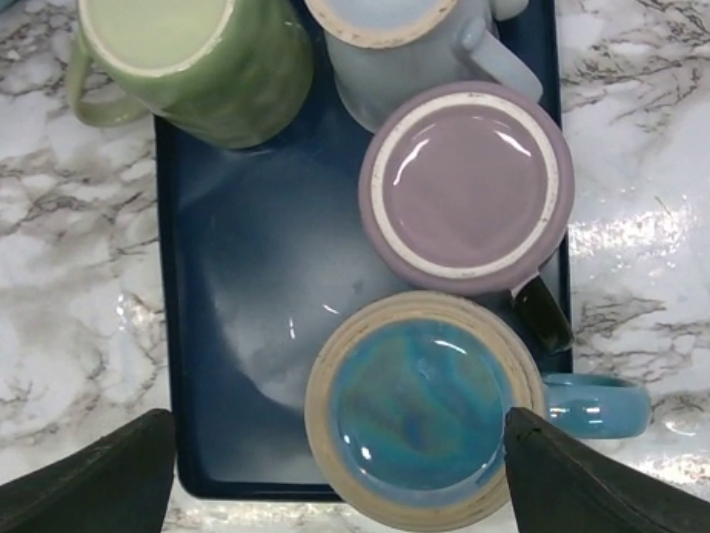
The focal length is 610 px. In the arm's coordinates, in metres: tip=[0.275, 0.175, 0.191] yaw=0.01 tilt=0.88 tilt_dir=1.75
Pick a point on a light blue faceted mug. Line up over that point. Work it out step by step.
Light blue faceted mug: at (414, 386)
Spot straight below the gripper: (382, 398)
Gap right in the picture ≈ 0.011 m
Gap up in the picture ≈ 0.004 m
Picture right, in the arm's axes = (cos(yaw), sin(yaw)) = (cos(0.01), sin(0.01)) = (1.000, 0.010)
Picture up, in the arm's axes = (-sin(yaw), cos(yaw)) = (-0.010, 1.000)
Move = gap right × picture right + gap up × picture up = 0.011 × (1.000, 0.010) + 0.004 × (-0.010, 1.000) = (0.011, 0.004) m
Goal = tip + move = (0.275, 0.175) + (0.011, 0.004) = (0.286, 0.179) m
Length of the move = √(0.011² + 0.004²) = 0.012 m
Lined up already (within 0.02 m)? 0.012 < 0.02, so yes
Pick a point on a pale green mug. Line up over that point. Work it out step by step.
Pale green mug: at (206, 49)
Spot straight below the gripper: (382, 398)
Gap right in the picture ≈ -0.074 m
Gap up in the picture ≈ 0.139 m
Picture right, in the arm's axes = (cos(yaw), sin(yaw)) = (cos(0.01), sin(0.01)) = (1.000, 0.010)
Picture up, in the arm's axes = (-sin(yaw), cos(yaw)) = (-0.010, 1.000)
Move = gap right × picture right + gap up × picture up = -0.074 × (1.000, 0.010) + 0.139 × (-0.010, 1.000) = (-0.075, 0.138) m
Goal = tip + move = (0.275, 0.175) + (-0.075, 0.138) = (0.200, 0.313) m
Length of the move = √((-0.075)² + 0.138²) = 0.157 m
Lined up already (within 0.02 m)? 0.157 ≥ 0.02, so no
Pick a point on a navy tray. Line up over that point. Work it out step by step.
Navy tray: at (268, 255)
Spot straight below the gripper: (382, 398)
Gap right in the picture ≈ -0.083 m
Gap up in the picture ≈ 0.067 m
Picture right, in the arm's axes = (cos(yaw), sin(yaw)) = (cos(0.01), sin(0.01)) = (1.000, 0.010)
Picture up, in the arm's axes = (-sin(yaw), cos(yaw)) = (-0.010, 1.000)
Move = gap right × picture right + gap up × picture up = -0.083 × (1.000, 0.010) + 0.067 × (-0.010, 1.000) = (-0.084, 0.066) m
Goal = tip + move = (0.275, 0.175) + (-0.084, 0.066) = (0.191, 0.241) m
Length of the move = √((-0.084)² + 0.066²) = 0.107 m
Lined up already (within 0.02 m)? 0.107 ≥ 0.02, so no
